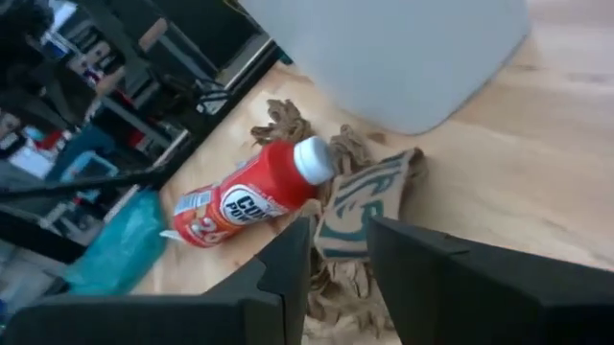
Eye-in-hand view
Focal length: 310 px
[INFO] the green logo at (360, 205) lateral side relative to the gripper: right
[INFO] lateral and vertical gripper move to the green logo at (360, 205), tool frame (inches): right 0.8, down 1.2
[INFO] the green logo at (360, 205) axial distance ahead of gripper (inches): 3.0
